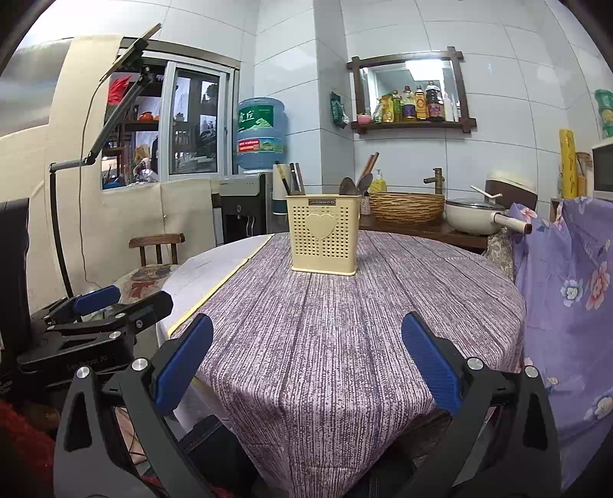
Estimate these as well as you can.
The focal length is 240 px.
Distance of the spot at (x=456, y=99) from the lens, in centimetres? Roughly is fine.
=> ~93 centimetres
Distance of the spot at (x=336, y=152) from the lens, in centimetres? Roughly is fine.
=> ~122 centimetres
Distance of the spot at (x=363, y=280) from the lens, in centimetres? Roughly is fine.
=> ~42 centimetres
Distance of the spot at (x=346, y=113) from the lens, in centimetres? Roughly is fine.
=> ~129 centimetres
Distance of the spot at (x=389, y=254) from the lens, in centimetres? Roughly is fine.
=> ~57 centimetres
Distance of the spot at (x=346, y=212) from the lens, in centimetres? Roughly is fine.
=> ~42 centimetres
